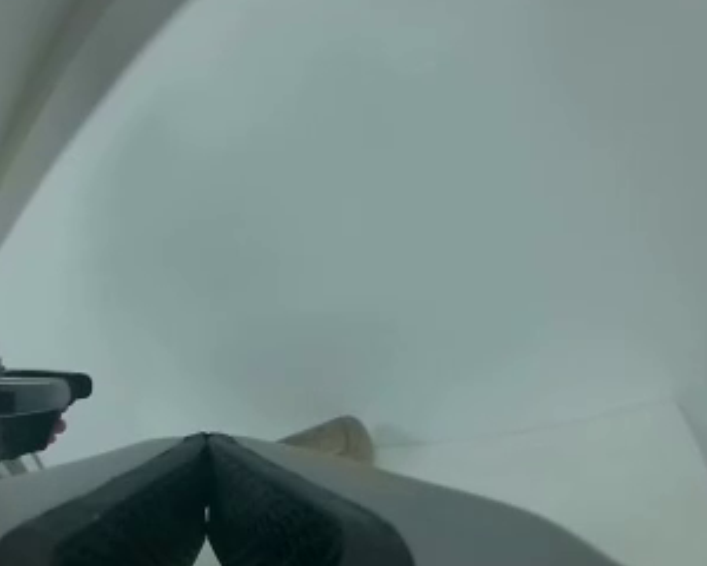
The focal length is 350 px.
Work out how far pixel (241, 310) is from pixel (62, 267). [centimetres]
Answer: 47.8 centimeters
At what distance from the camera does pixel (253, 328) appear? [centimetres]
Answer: 45.2 centimeters
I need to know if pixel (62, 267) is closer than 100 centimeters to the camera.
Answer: yes
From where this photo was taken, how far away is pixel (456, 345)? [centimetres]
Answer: 37.4 centimeters
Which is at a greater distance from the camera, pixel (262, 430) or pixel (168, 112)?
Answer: pixel (262, 430)
